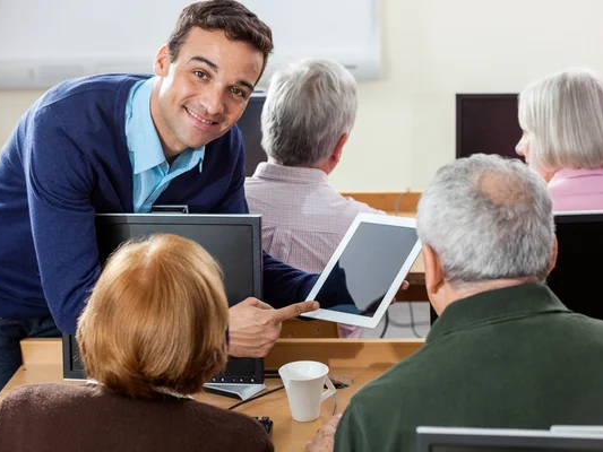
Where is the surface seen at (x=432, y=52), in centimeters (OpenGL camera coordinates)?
(64, 85, -385)

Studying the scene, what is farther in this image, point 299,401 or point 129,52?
point 129,52

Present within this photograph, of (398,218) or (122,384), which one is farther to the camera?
(398,218)

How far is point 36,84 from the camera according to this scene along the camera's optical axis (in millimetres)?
3925

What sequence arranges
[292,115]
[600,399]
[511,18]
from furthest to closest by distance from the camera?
[511,18], [292,115], [600,399]

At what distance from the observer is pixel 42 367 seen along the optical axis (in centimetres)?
171

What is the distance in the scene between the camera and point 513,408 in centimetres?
99

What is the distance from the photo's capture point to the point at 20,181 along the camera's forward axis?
1684mm

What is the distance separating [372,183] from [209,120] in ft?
8.05

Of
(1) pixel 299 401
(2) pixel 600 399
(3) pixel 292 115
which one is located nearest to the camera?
(2) pixel 600 399

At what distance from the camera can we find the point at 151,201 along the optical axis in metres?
1.69

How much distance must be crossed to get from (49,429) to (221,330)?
270mm

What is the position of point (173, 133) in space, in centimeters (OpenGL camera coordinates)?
(-27, 19, -165)

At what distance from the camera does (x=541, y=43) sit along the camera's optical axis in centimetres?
380

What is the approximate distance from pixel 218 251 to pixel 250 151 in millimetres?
1639

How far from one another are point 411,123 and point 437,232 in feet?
9.37

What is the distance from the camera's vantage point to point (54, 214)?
149cm

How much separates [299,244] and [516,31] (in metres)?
2.25

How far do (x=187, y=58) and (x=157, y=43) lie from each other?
95.0 inches

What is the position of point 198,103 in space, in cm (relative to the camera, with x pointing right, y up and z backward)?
(-21, 25, -160)

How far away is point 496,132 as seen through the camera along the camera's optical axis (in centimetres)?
337

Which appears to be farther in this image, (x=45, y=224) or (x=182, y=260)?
(x=45, y=224)

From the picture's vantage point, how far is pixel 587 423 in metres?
1.00
